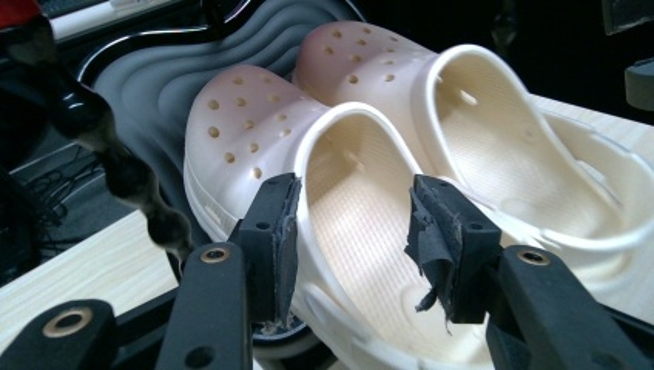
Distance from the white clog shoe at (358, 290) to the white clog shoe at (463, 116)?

6 in

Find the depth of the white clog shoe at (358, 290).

7 in

